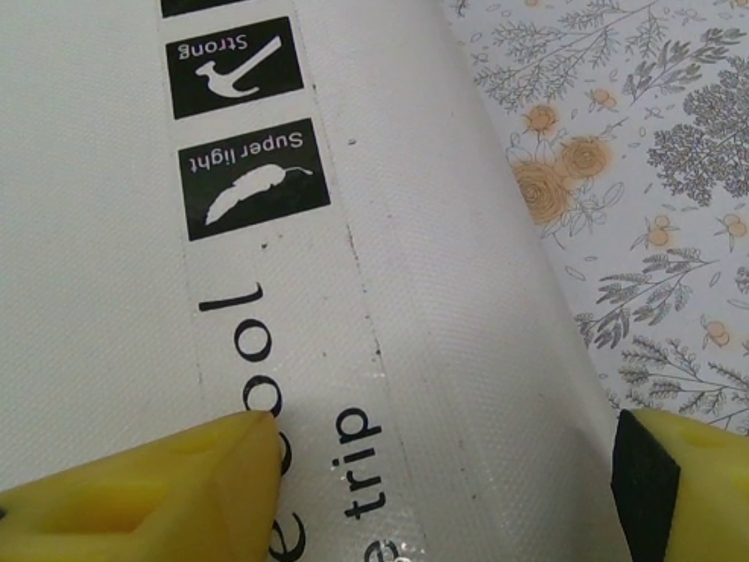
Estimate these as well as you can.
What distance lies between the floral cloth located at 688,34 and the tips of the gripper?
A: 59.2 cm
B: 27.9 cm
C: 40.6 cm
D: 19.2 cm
C
